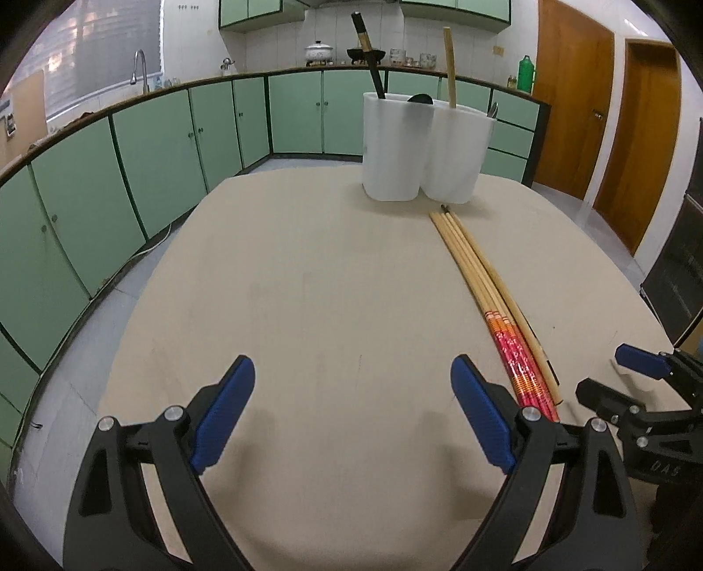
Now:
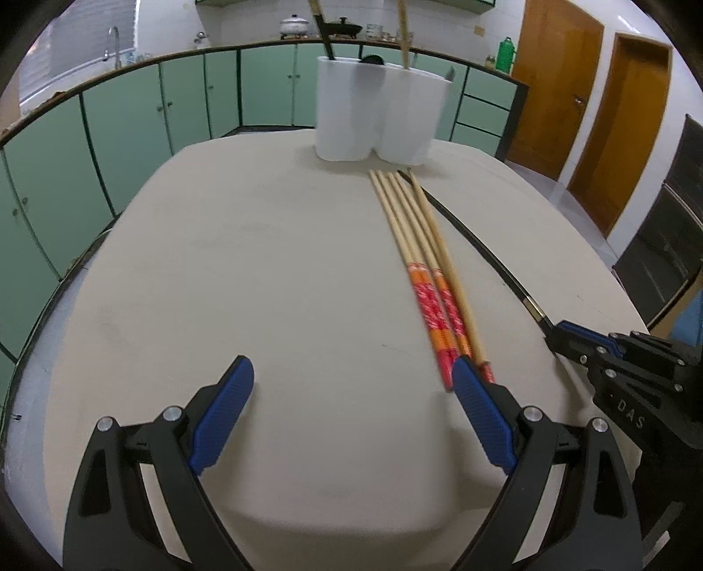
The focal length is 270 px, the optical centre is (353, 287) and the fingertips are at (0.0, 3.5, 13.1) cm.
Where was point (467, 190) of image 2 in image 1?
[512, 228]
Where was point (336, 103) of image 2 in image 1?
[387, 144]
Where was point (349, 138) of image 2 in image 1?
[399, 177]
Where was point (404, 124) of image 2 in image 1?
[451, 163]
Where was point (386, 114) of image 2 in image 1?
[434, 153]
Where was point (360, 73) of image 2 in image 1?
[409, 112]
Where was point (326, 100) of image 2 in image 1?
[375, 139]
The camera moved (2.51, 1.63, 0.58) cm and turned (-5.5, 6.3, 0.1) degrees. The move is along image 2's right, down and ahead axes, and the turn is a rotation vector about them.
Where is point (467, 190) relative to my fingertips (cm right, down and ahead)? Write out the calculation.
In image 1: (512, 228)
Lens distortion: too large to triangulate
Estimated depth ≈ 28.2 cm
Right of the camera ≈ 13.4 cm
Down from the camera ≈ -11.4 cm
From the fingertips = (right, down, depth) − fingertips = (13.4, -11.4, 28.2) − (0.0, 3.5, 13.1) = (13.4, -14.9, 15.1) cm
Would closing now pinch that exact spot? no
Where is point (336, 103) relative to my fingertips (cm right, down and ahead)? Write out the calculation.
In image 1: (387, 144)
Lens distortion: too large to triangulate
Estimated depth ≈ 23.1 cm
Right of the camera ≈ -1.7 cm
Down from the camera ≈ -18.9 cm
From the fingertips = (right, down, depth) − fingertips = (-1.7, -18.9, 23.1) − (0.0, 3.5, 13.1) = (-1.7, -22.4, 10.0) cm
Would closing now pinch that exact spot? no
